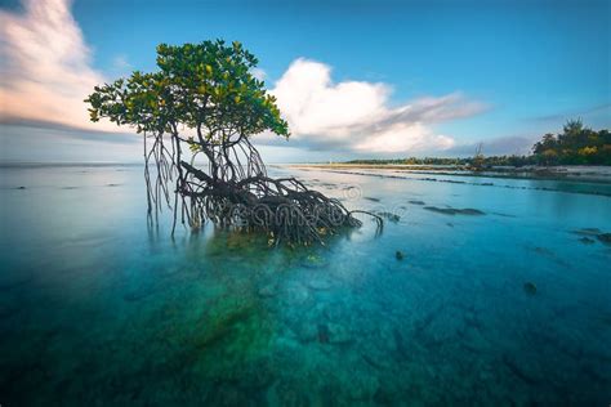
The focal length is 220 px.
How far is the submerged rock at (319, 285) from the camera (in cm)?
376.7
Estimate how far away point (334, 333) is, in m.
2.619
